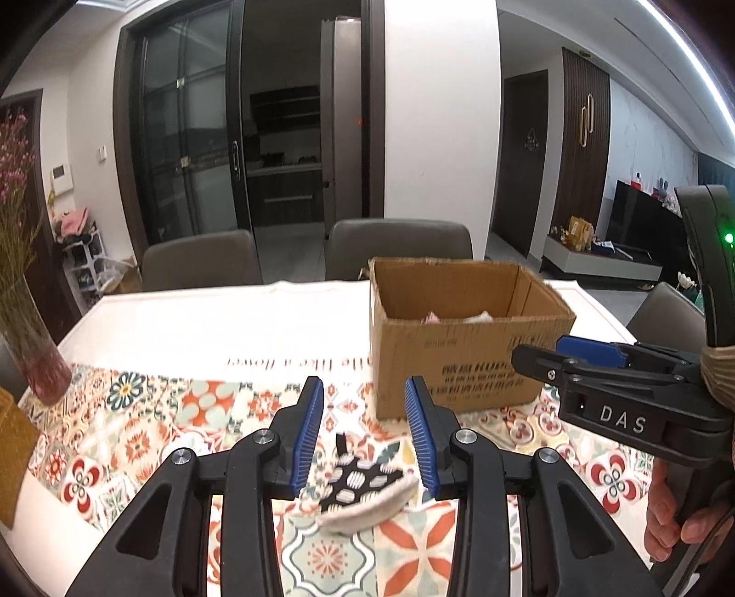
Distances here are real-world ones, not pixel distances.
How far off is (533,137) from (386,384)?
3.25 meters

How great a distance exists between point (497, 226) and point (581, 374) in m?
3.78

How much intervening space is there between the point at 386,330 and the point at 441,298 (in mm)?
181

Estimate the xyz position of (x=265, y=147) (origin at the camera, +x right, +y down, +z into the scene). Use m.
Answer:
(-1.254, -2.090, 2.976)

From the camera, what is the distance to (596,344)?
5.62 inches

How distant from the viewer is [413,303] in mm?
412

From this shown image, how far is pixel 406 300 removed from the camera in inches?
16.07

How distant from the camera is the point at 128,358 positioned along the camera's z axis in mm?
412

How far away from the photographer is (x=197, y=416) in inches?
13.01

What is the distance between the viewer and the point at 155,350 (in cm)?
43.9

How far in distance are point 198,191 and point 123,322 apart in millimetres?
1153

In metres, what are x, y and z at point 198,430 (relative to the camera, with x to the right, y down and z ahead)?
(-0.225, 0.159, 0.311)

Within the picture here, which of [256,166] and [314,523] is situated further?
[256,166]

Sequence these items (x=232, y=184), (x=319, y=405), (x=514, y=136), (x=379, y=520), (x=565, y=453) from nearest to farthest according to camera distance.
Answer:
(x=319, y=405)
(x=379, y=520)
(x=565, y=453)
(x=232, y=184)
(x=514, y=136)

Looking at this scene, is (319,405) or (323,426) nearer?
(319,405)

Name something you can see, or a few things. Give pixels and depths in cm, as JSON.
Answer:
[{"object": "patterned tablecloth", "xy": [138, 441], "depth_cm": 27.6}, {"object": "cardboard box", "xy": [464, 354], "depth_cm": 27.7}]

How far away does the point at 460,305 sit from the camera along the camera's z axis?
418 mm

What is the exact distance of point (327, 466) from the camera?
287 mm
